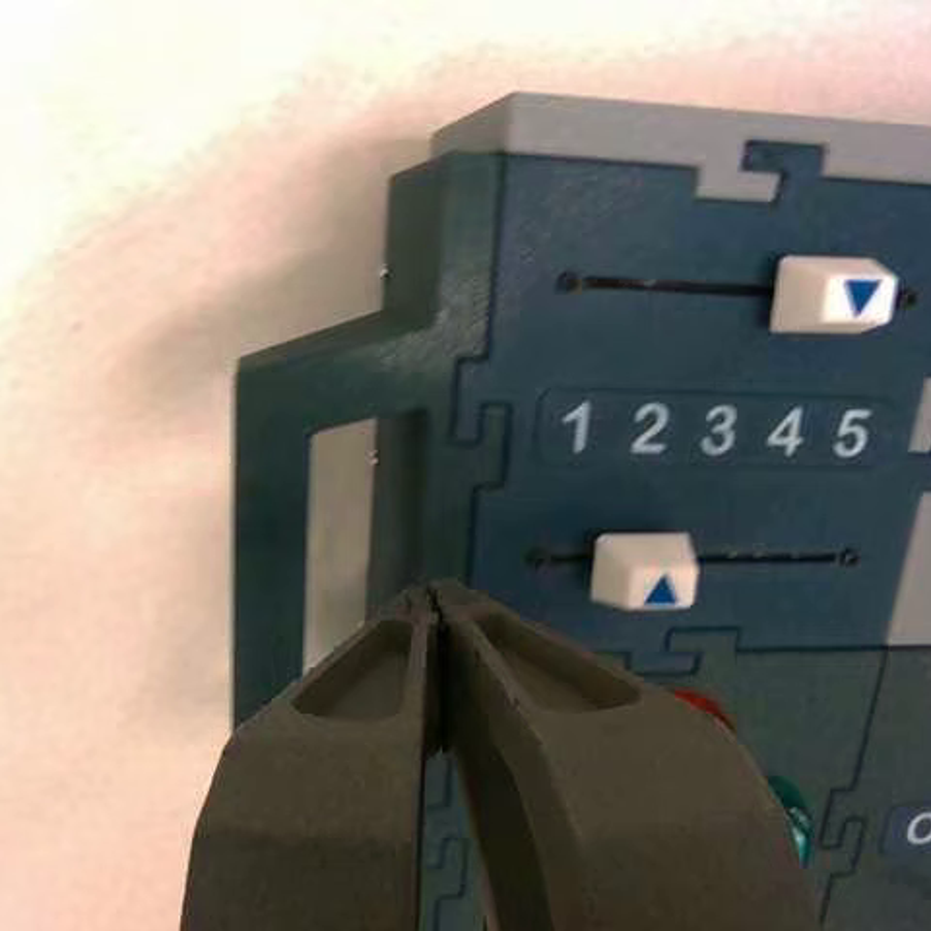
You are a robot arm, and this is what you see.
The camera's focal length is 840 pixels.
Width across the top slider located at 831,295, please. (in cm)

approx. 1.4 cm

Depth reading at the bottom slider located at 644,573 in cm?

approx. 16.2 cm

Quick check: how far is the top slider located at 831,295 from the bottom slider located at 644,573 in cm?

approx. 6.0 cm

